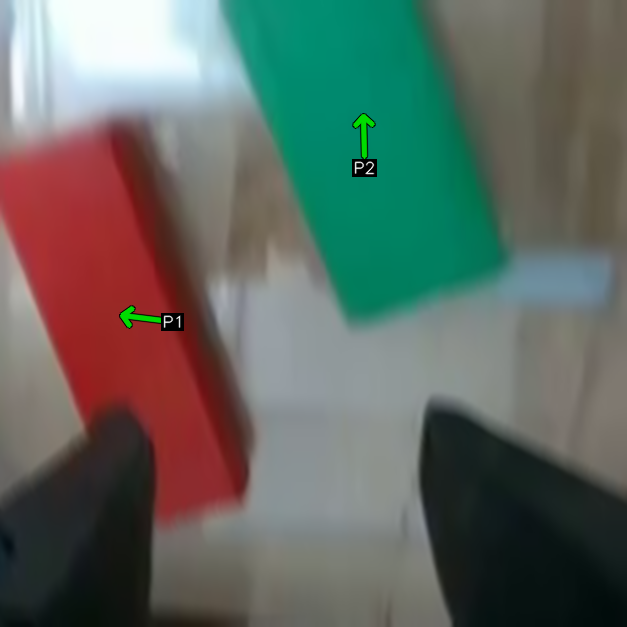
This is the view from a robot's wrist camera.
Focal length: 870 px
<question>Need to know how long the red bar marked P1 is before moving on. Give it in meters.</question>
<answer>About 0.075 m, I think.</answer>
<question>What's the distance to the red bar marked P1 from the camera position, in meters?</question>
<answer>Roughly 0.155 m.</answer>
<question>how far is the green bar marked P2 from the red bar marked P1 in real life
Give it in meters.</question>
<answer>They're about 0.054 m apart.</answer>
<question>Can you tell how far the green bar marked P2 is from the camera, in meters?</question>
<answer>That's 0.141 m.</answer>
